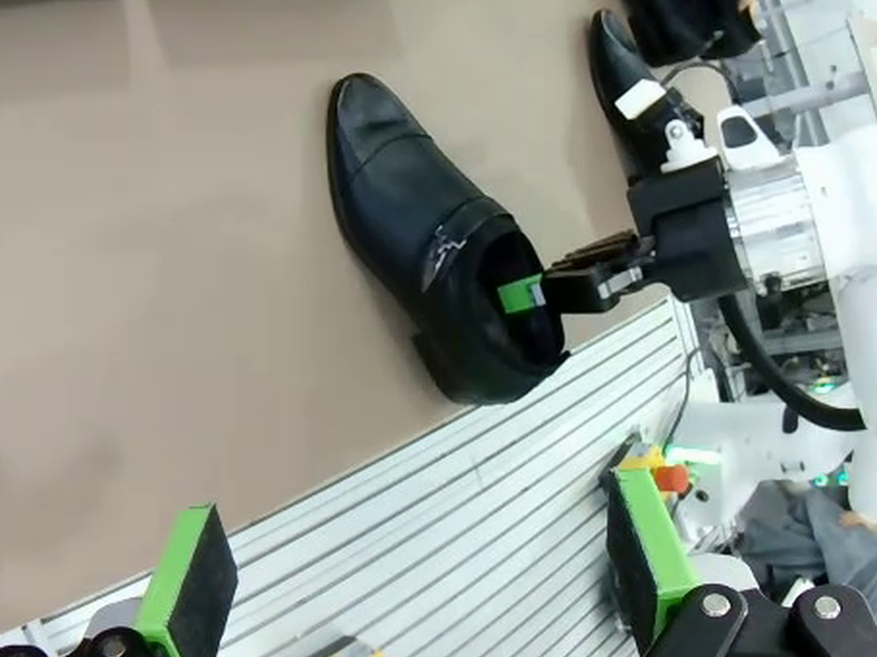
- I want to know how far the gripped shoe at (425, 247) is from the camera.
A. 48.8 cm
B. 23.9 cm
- A
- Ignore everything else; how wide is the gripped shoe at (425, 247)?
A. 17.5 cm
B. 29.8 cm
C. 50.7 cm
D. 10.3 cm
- D
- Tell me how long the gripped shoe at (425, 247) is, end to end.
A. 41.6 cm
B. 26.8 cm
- B
